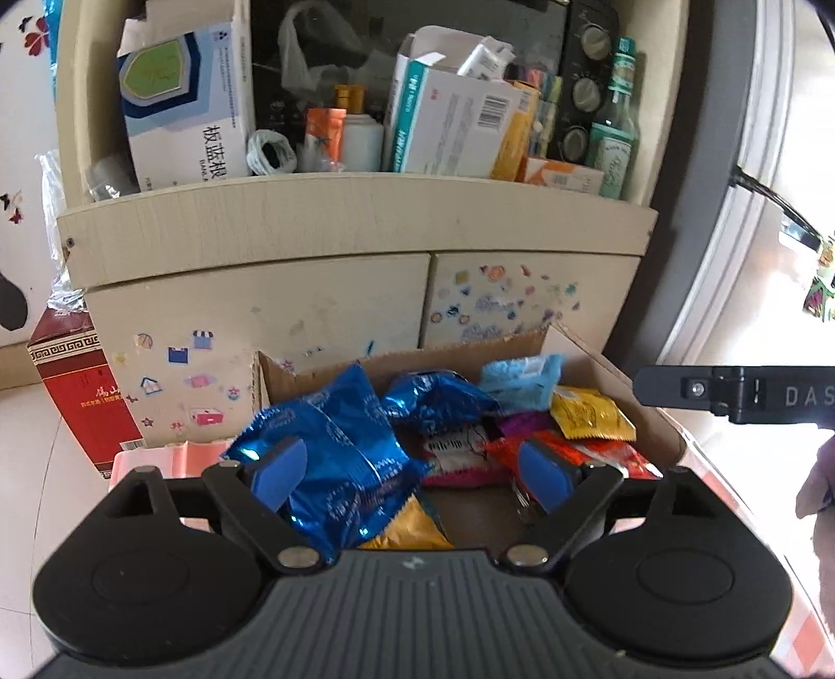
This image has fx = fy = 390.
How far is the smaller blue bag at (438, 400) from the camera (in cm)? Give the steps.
Physical span ≈ 4.6 cm
Edge pixels: (430, 371), (447, 430)
Span in the image = √((447 - 430)² + (430 - 371)²) = 61 px
Depth = focal length · physical span / span in the image = 390 · 4.6 / 61 = 29.4 cm
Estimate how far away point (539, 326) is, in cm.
38.4
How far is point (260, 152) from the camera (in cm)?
21.6
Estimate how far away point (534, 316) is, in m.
0.371
